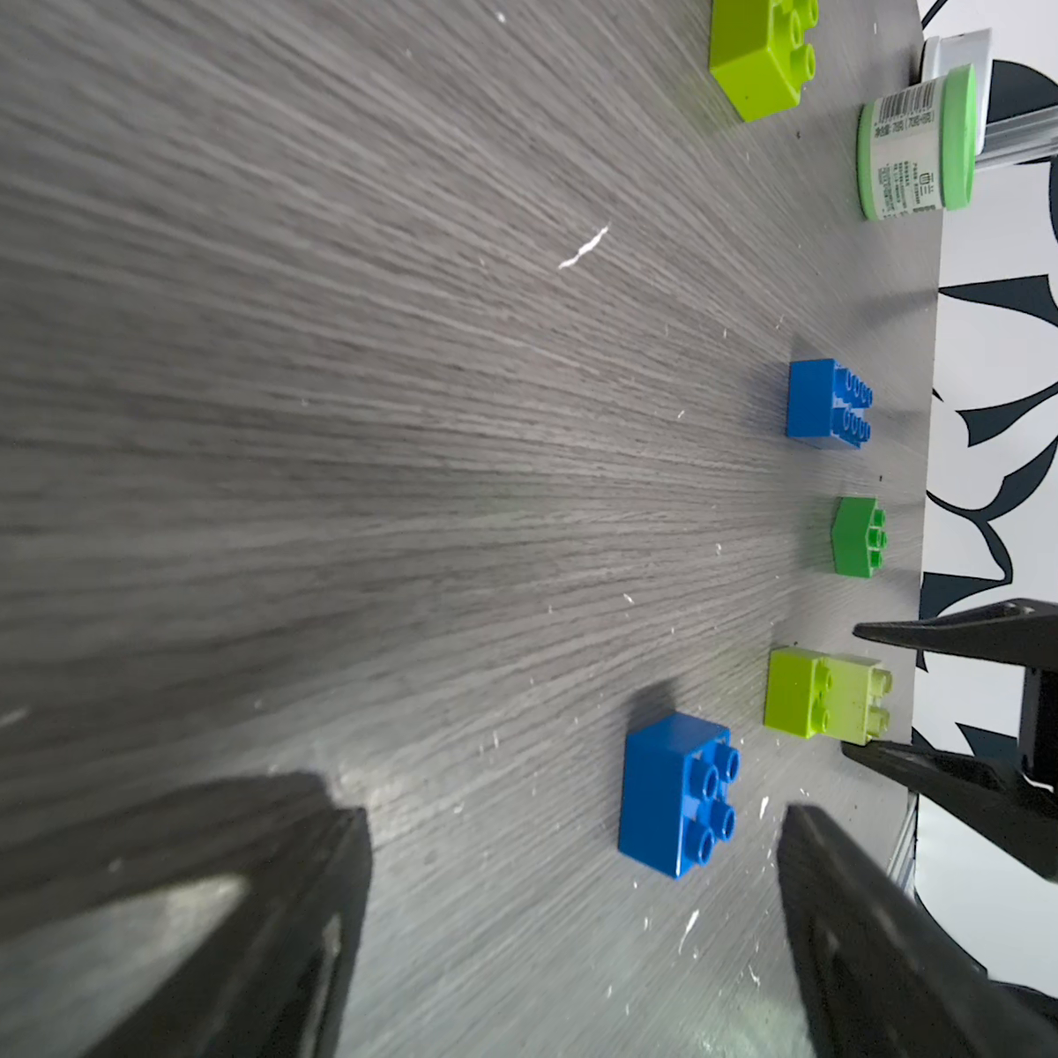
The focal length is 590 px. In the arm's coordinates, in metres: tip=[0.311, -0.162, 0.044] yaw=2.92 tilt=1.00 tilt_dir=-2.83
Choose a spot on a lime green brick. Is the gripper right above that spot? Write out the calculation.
Lime green brick: at (762, 53)
Spot straight below the gripper: (442, 790)
Gap right in the picture ≈ 0.106 m
Gap up in the picture ≈ 0.176 m
Picture right, in the arm's axes = (cos(yaw), sin(yaw)) = (cos(2.92), sin(2.92)) = (-0.976, 0.220)
Picture up, in the arm's axes = (-sin(yaw), cos(yaw)) = (-0.220, -0.976)
Move = gap right * picture right + gap up * picture up = 0.106 * (-0.976, 0.220) + 0.176 * (-0.220, -0.976) = (-0.142, -0.148) m
Target = tip + move = (0.311, -0.162) + (-0.142, -0.148) = (0.169, -0.310) m
Distance to move = sqrt((-0.142)^2 + (-0.148)^2) = 0.205 m
Lined up (within 0.02 m)? 0.205 >= 0.02, so no
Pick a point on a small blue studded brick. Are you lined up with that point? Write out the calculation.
Small blue studded brick: at (826, 391)
Spot straight below the gripper: (442, 790)
Gap right in the picture ≈ 0.195 m
Gap up in the picture ≈ 0.093 m
Picture right, in the arm's axes = (cos(yaw), sin(yaw)) = (cos(2.92), sin(2.92)) = (-0.976, 0.220)
Picture up, in the arm's axes = (-sin(yaw), cos(yaw)) = (-0.220, -0.976)
Move = gap right * picture right + gap up * picture up = 0.195 * (-0.976, 0.220) + 0.093 * (-0.220, -0.976) = (-0.211, -0.048) m
Target = tip + move = (0.311, -0.162) + (-0.211, -0.048) = (0.100, -0.210) m
Distance to move = sqrt((-0.211)^2 + (-0.048)^2) = 0.216 m
Lined up (within 0.02 m)? 0.216 >= 0.02, so no
